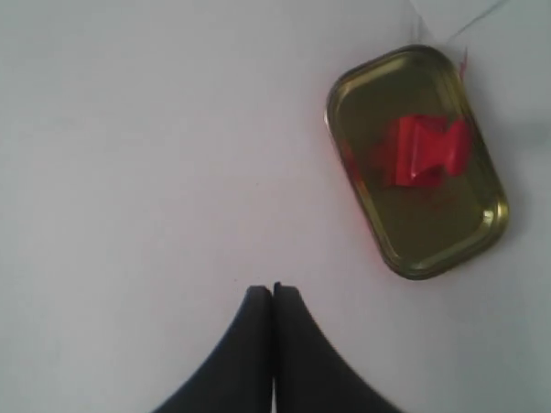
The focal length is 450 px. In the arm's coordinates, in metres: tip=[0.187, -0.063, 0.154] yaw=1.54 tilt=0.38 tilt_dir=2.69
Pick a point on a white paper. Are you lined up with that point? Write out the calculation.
White paper: at (447, 17)
Going straight down, the gripper lands at: (229, 250)
Offset right in the picture ≈ 0.131 m
Offset up in the picture ≈ 0.140 m
Picture right, in the arm's axes = (cos(yaw), sin(yaw)) = (cos(1.54), sin(1.54)) = (0.031, 1.000)
Picture up, in the arm's axes = (-sin(yaw), cos(yaw)) = (-1.000, 0.031)
Move = offset right × picture right + offset up × picture up = 0.131 × (0.031, 1.000) + 0.140 × (-1.000, 0.031) = (-0.136, 0.135) m
New position = tip + move = (0.187, -0.063) + (-0.136, 0.135) = (0.051, 0.072) m
Length of the move = √((-0.136)² + 0.135²) = 0.192 m
Lined up (within 0.02 m)? 0.192 ≥ 0.02, so no
